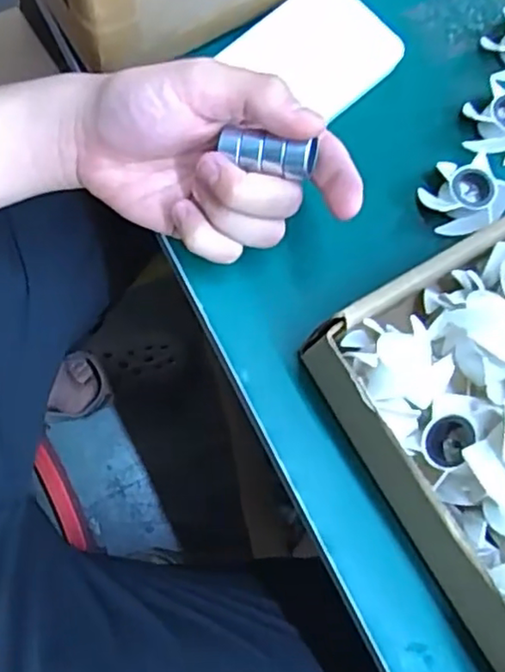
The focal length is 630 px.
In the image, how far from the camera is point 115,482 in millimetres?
995

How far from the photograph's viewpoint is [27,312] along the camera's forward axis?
475mm

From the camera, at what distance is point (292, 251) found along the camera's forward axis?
36.7 cm

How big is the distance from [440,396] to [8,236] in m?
0.325

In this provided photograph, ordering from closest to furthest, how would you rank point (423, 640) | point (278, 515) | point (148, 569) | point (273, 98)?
point (273, 98) → point (423, 640) → point (148, 569) → point (278, 515)

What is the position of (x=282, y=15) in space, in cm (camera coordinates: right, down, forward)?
(1.4, -18.2, 37.1)

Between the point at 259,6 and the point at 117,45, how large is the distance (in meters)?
0.092

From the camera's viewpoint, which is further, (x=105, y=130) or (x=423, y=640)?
(x=423, y=640)

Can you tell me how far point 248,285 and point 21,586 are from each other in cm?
27.0

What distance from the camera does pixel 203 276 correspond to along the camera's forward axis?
0.349m

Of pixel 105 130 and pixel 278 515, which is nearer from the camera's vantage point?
pixel 105 130

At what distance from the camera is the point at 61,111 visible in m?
0.306

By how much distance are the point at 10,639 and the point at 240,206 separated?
12.82 inches

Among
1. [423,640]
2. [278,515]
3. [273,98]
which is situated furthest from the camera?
[278,515]

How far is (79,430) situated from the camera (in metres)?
0.991

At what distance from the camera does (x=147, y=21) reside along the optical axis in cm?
32.6

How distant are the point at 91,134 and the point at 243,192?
0.288 feet

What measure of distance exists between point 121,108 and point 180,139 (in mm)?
30

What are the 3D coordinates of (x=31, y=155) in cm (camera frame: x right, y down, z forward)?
(-11.8, -9.6, 32.2)

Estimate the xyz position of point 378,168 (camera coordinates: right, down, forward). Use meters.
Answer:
(0.069, -0.096, 0.381)

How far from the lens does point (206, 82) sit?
27.8cm

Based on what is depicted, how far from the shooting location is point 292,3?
37.3cm
